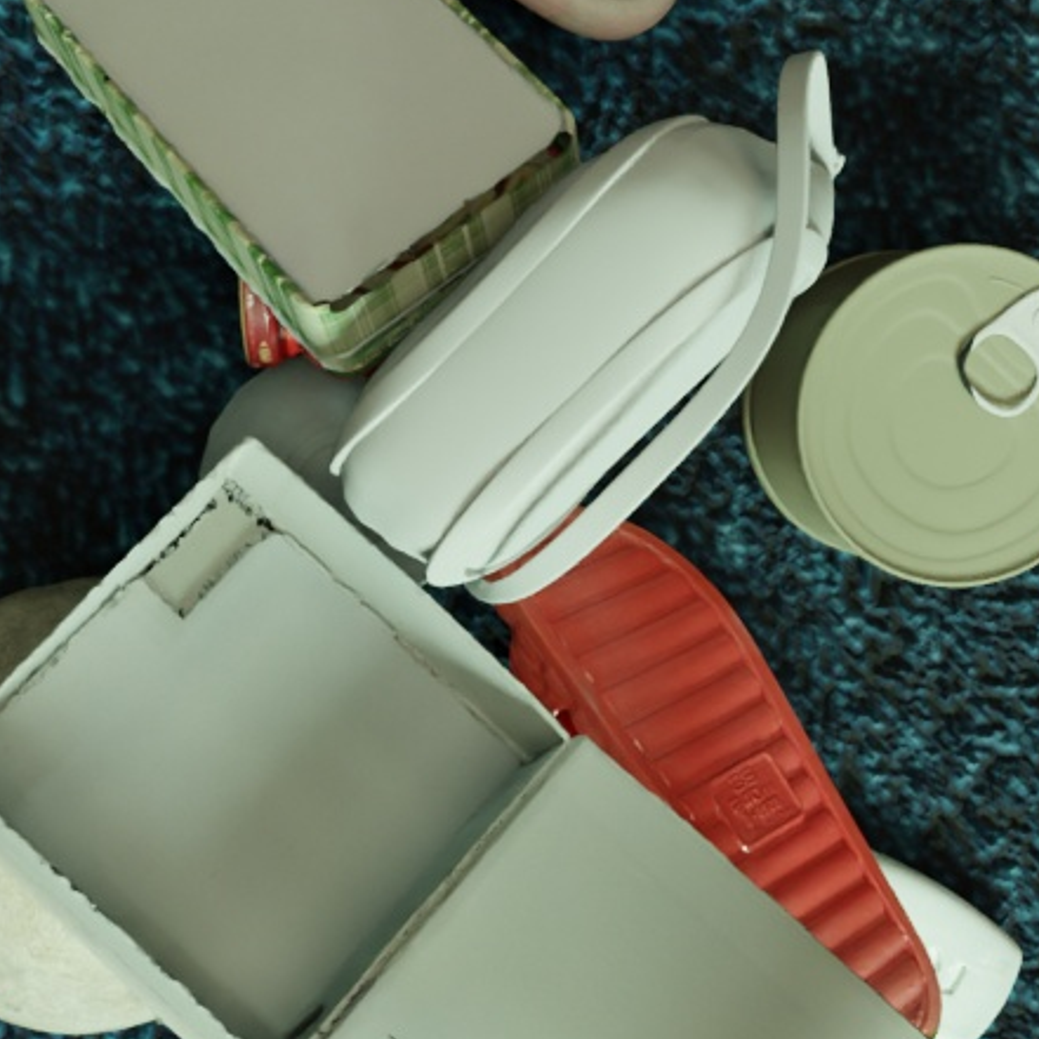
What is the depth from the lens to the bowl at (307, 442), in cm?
82.5
